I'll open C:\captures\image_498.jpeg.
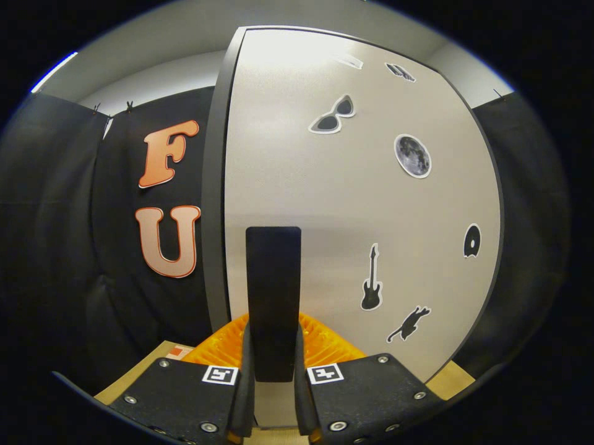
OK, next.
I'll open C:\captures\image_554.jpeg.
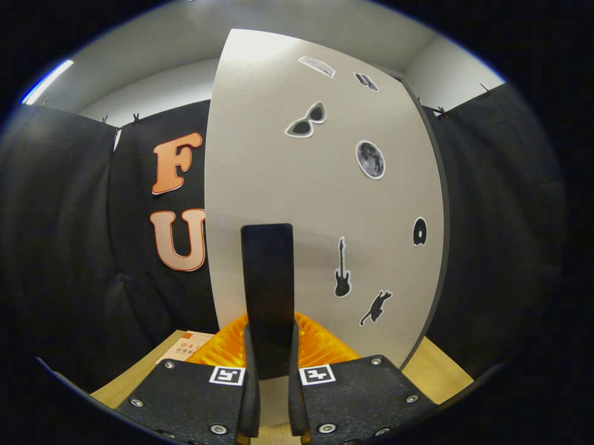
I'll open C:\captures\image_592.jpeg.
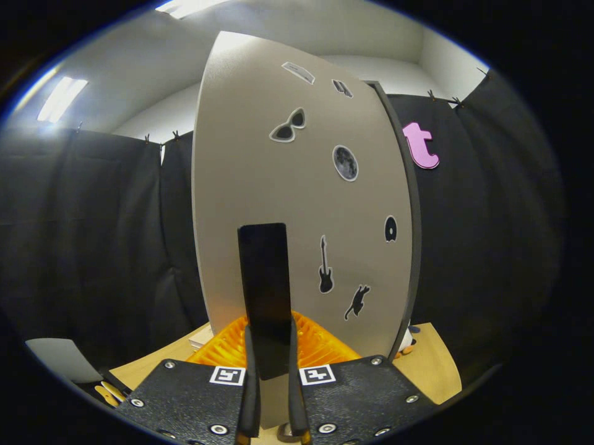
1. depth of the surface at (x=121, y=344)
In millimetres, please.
613
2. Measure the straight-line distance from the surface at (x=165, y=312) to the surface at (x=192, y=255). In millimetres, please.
442
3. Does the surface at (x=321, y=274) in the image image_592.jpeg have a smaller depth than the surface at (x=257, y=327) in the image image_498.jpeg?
Nope.
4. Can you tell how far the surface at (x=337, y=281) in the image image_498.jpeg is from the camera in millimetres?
146
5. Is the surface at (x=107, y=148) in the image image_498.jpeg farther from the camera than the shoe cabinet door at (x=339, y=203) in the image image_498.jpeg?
Yep.
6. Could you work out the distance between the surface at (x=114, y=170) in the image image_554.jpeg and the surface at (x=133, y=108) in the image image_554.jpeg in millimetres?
565
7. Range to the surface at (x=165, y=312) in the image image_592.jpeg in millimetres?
867
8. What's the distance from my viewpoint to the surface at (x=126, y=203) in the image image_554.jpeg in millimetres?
703
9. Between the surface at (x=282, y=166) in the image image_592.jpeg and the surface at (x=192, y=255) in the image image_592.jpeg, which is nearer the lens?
surface at (x=282, y=166) in the image image_592.jpeg
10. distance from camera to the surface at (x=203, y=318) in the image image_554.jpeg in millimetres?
699
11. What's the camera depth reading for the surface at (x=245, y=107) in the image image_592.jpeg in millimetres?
146
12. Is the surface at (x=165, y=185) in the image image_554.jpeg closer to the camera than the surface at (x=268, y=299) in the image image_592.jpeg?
Nope.
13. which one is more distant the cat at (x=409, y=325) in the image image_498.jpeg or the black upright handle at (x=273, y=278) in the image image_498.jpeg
cat
